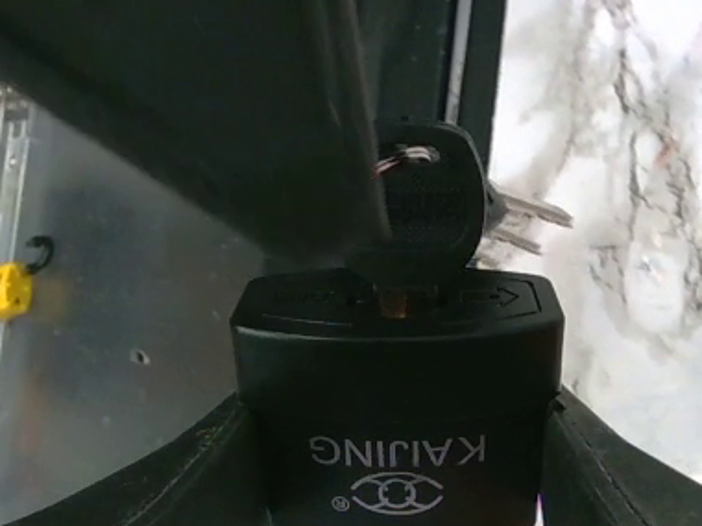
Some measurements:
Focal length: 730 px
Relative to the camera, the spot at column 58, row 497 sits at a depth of 62 cm.
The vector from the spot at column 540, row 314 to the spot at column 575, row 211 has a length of 22 cm.
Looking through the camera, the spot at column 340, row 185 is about 7 cm away.
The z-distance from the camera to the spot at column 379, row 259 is 12 cm.
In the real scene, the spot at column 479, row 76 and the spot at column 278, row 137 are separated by 33 cm, point to point.
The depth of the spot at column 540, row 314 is 12 cm.
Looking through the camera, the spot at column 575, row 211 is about 33 cm away.
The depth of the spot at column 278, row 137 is 7 cm.
